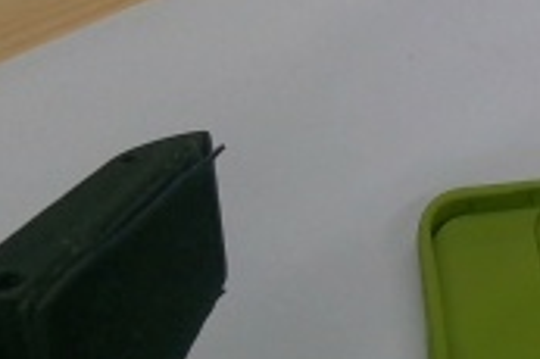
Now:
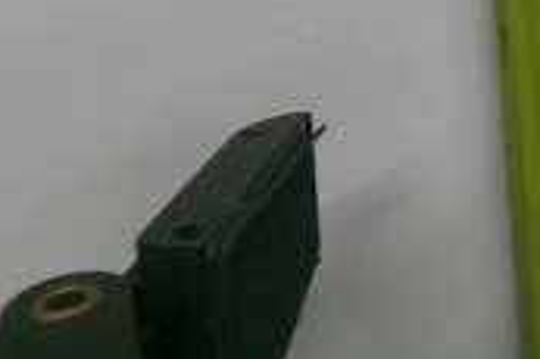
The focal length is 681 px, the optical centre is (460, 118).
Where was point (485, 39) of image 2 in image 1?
[415, 291]
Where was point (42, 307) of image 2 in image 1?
on the gripper
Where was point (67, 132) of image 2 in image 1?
out of view
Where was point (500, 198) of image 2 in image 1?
out of view
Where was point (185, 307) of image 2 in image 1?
on the gripper
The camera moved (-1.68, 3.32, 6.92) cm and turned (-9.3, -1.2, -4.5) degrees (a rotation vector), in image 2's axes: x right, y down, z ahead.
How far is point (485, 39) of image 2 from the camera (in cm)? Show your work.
Same point in image 1: (415, 291)
Lens distortion: small
With the camera's turn undone = (415, 291) rotated by (9.3, 1.2, 4.5) degrees = (422, 174)
Shift in y = 174 - 39 = 135 px
Pixels from centre = 174 - 118 = 56 px
Depth = (focal length * move down - pixels from centre * move ahead) / shift = (681 * 3.32 - 56 * 6.92) / 135 = (2260.92 - 387.52) / 135 = 1873.4 / 135 = 13.9 cm
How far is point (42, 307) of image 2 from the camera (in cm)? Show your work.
Same point in image 1: it moves with the camera, so can't triangulate
Depth ≈ 6.1 cm
